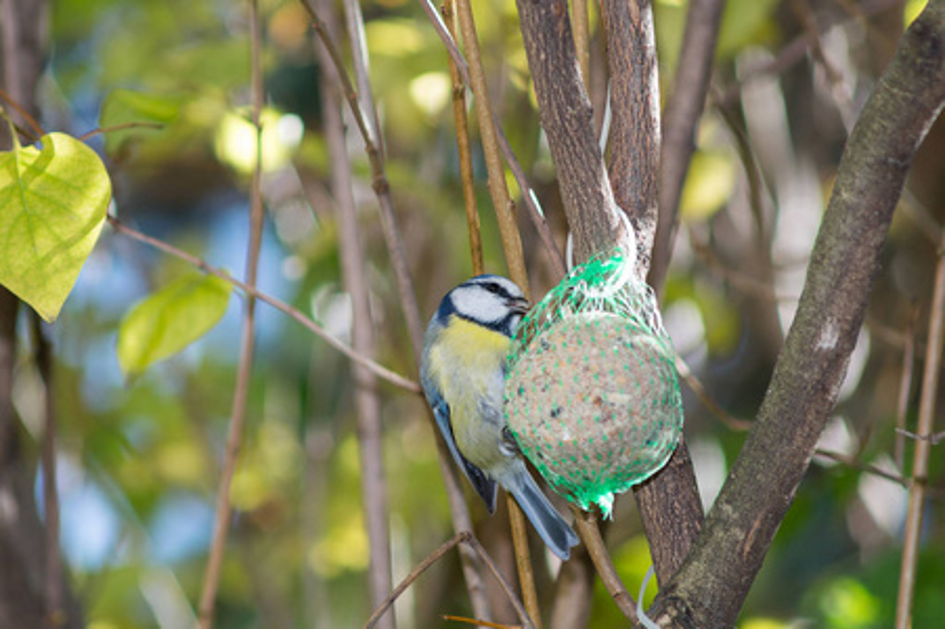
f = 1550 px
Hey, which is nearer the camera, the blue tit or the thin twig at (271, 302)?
The thin twig

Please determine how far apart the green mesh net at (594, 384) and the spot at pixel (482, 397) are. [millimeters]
About 160 mm

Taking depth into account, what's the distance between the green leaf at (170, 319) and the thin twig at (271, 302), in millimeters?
About 37 mm

